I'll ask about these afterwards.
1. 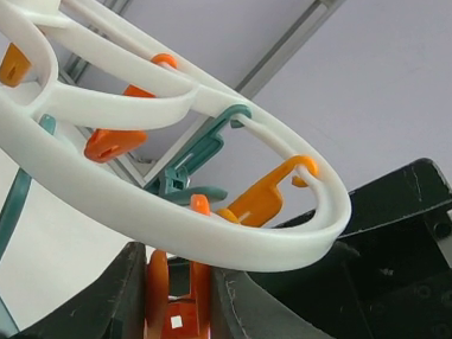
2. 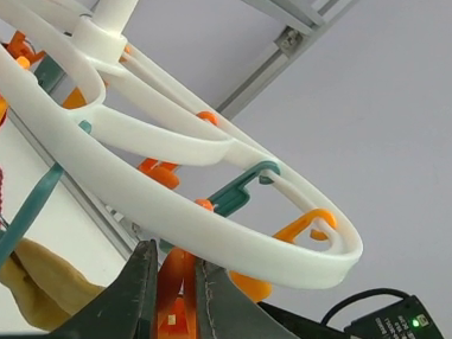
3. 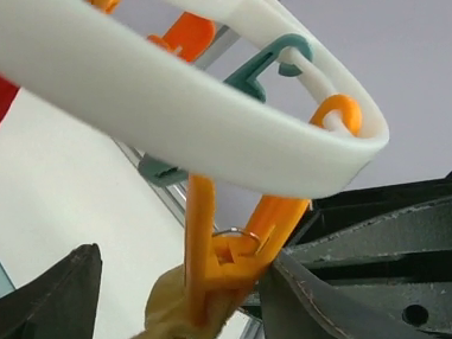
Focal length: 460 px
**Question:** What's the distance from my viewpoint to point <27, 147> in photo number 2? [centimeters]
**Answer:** I'd estimate 83.5 cm.

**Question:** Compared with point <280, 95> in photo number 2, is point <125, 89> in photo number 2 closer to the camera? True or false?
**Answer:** true

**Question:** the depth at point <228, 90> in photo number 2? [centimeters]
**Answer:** Approximately 75.6 cm.

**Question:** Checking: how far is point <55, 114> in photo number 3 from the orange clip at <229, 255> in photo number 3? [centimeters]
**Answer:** My estimate is 67.2 cm.

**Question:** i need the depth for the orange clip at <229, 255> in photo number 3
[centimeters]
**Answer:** Depth: 12.5 cm.

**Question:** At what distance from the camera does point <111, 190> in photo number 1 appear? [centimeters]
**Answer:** 10.2 cm, roughly.

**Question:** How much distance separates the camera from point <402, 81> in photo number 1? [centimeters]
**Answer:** Around 68.8 cm.

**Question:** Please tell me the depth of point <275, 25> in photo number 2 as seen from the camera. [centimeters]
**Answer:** Estimated at 73.2 cm.

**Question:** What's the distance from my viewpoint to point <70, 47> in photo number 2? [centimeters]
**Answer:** That's 18.5 cm.

